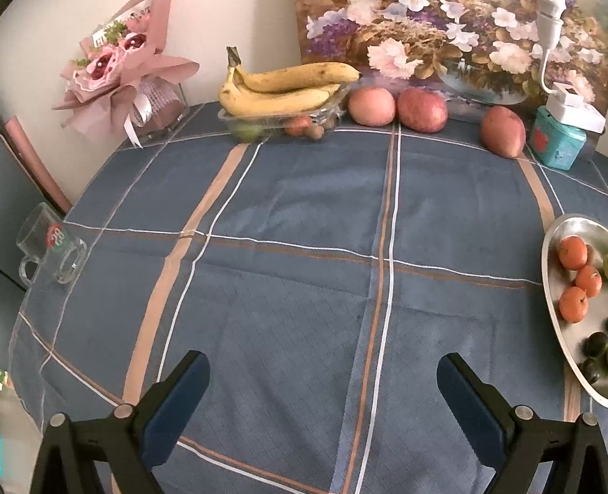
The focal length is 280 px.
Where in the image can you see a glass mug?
(51, 251)

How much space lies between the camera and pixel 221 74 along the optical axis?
1.615 feet

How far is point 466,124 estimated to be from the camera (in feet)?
1.195

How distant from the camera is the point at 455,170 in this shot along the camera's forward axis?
0.298 metres

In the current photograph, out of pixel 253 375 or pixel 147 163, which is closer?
pixel 253 375

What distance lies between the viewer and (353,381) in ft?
0.612

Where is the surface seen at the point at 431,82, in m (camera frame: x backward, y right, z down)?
(-0.347, 0.197, -0.269)

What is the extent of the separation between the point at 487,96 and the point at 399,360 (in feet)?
1.404

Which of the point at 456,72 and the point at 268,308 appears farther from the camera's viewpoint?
the point at 456,72

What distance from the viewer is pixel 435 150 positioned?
1.063ft

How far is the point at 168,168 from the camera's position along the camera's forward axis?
0.403 m

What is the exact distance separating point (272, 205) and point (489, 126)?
318mm

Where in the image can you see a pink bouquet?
(127,65)

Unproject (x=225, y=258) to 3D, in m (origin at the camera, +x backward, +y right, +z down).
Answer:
(-0.273, -0.080, 0.011)

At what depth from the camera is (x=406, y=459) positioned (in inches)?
5.62

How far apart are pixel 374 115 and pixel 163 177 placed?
1.105 feet

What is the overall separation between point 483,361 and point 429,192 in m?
0.190

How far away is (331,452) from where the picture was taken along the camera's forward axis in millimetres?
156

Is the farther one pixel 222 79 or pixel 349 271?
pixel 222 79
